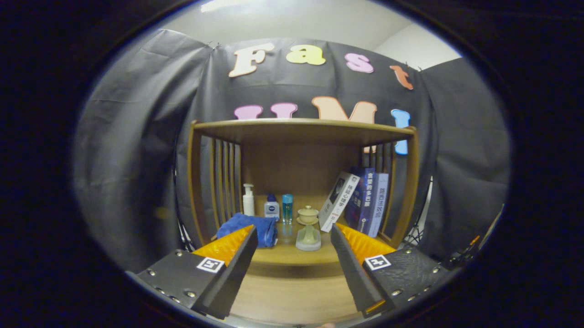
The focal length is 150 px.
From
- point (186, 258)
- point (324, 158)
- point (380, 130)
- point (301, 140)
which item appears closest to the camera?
point (186, 258)

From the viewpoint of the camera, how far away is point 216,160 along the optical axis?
43.3 centimetres

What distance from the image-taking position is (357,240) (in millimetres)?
106

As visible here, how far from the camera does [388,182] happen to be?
395 mm

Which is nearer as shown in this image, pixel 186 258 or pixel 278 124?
pixel 186 258

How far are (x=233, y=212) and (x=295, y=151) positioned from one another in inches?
15.18

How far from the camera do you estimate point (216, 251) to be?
8.5cm

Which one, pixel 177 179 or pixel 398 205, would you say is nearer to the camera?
pixel 177 179

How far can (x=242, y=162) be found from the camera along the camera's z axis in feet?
2.099

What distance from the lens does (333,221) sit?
484 mm

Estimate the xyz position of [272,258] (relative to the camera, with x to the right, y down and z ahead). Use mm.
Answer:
(-59, 268, 327)

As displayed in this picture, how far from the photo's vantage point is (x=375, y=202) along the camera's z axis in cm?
40.2

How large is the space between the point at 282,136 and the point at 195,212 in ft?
1.126

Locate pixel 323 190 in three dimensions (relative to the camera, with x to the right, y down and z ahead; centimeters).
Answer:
(12.5, 10.4, 64.3)

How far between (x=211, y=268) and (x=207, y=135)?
382 millimetres

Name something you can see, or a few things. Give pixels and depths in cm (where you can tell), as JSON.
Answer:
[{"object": "small lidded cup", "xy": [308, 214], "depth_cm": 54.0}, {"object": "blue cloth", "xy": [258, 228]}, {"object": "wooden countertop", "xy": [292, 291]}]

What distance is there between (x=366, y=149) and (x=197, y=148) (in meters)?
0.640

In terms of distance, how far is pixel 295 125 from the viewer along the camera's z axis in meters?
0.302
